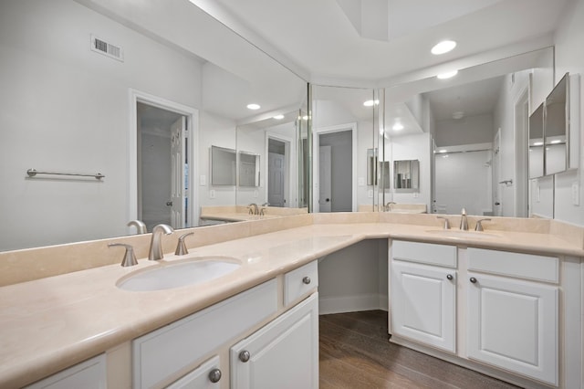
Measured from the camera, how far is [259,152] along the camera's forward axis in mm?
2004

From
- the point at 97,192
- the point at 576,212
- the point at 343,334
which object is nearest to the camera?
the point at 97,192

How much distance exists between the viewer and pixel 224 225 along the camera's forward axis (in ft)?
5.34

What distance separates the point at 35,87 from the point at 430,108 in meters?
2.56

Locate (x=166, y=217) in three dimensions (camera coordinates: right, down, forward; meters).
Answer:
(-0.64, 0.12, 1.35)

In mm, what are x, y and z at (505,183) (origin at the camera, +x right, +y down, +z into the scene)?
(1641, -80, 2043)

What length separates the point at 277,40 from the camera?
1.89 m

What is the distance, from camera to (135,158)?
1.20m

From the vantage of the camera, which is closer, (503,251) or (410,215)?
(503,251)

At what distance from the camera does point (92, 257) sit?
105 centimetres

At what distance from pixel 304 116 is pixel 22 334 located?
7.28 ft

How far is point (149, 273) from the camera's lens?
106 cm

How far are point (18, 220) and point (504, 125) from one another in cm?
289

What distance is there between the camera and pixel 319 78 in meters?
2.45

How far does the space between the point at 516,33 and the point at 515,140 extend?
721 mm

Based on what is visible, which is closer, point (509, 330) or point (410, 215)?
point (509, 330)

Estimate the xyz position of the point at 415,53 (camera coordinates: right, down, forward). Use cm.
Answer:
(95, -108, 204)

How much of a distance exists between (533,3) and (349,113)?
1.37 meters

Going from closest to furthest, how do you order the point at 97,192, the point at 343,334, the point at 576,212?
the point at 97,192 < the point at 576,212 < the point at 343,334

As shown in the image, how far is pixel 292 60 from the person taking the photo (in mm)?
2170

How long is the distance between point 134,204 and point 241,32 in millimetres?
1246

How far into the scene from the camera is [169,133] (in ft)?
4.49

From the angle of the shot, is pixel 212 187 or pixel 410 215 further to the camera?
pixel 410 215
